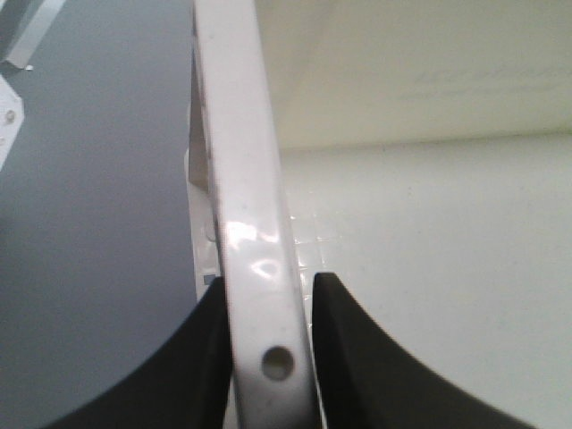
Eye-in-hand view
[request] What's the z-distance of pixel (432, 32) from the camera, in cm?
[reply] Somewhere near 20.4cm.
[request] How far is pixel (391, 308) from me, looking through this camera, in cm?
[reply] It's 30.3cm away.
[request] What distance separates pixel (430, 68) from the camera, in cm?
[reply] Close to 23.7cm.
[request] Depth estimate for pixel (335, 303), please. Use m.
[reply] I'd say 0.096m.
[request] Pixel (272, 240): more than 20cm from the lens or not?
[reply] No
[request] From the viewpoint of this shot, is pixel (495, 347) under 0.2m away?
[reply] No
